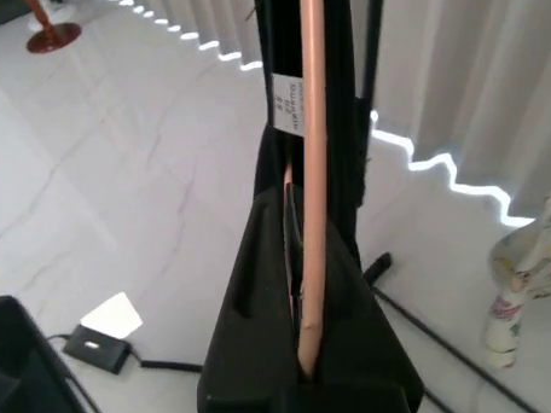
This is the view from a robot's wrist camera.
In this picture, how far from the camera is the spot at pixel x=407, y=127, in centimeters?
148.5 centimeters.
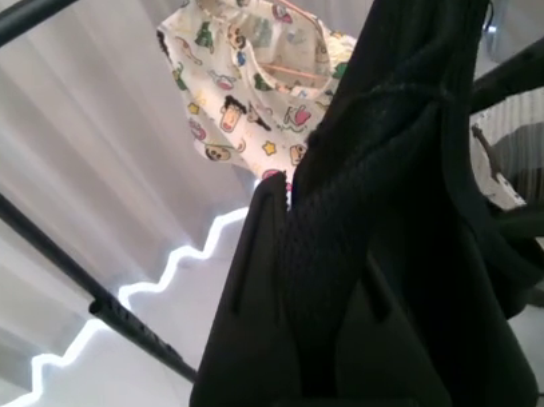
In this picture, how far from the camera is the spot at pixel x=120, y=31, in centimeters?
98.3 centimeters.
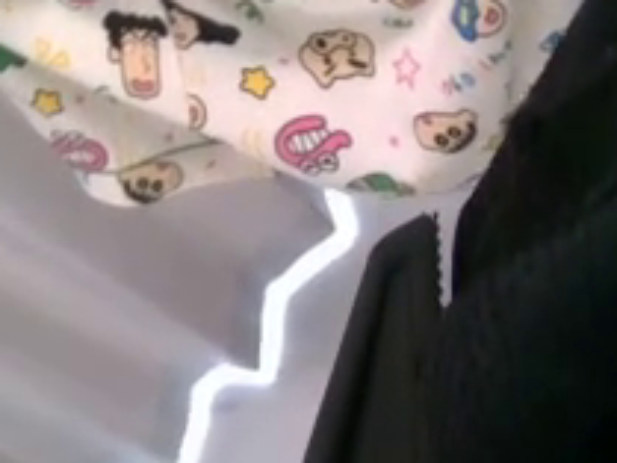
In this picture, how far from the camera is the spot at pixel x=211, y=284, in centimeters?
144.6 centimeters.
